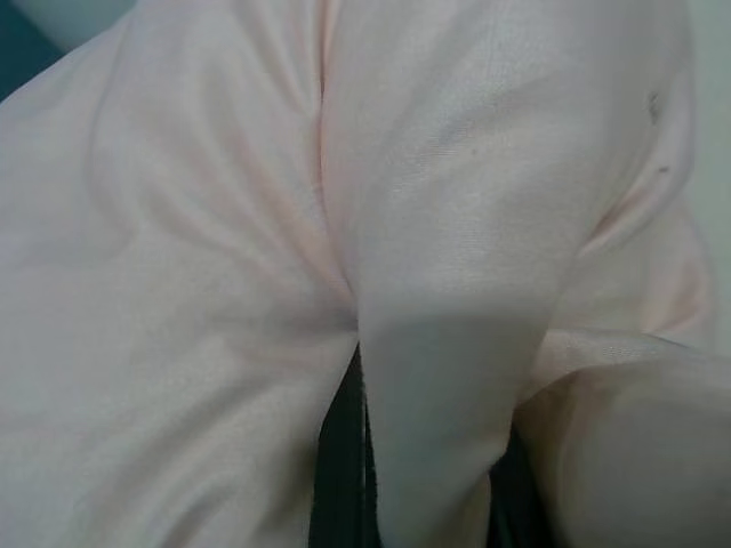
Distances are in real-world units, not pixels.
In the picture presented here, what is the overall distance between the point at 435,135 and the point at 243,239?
0.176 feet

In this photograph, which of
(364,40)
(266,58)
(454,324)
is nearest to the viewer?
(454,324)

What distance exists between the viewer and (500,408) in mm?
65

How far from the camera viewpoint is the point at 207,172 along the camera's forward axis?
10.9 cm

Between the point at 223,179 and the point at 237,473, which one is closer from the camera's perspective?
the point at 237,473

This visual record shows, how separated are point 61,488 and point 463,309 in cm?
7.3

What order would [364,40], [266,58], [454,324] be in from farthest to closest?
[266,58] → [364,40] → [454,324]

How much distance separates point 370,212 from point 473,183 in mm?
17

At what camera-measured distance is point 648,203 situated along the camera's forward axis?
11.8cm

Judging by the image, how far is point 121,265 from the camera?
0.100 metres

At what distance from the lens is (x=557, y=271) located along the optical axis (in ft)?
0.220

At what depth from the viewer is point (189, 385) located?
84 millimetres

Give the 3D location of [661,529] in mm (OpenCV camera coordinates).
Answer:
(43, 37, 67)

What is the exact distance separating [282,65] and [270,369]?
74 millimetres

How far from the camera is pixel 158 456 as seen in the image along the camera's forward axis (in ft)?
0.260

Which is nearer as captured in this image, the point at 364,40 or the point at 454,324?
the point at 454,324

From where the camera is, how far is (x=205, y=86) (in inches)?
4.57

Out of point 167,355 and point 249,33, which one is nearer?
point 167,355

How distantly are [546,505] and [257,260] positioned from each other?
0.070 meters

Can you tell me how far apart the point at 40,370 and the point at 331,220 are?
6.4cm

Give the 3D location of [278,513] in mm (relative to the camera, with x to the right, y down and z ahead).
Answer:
(-14, 39, 74)

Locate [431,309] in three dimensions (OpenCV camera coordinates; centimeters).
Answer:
(0.9, 0.5, 6.1)

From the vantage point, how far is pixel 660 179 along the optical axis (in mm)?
120
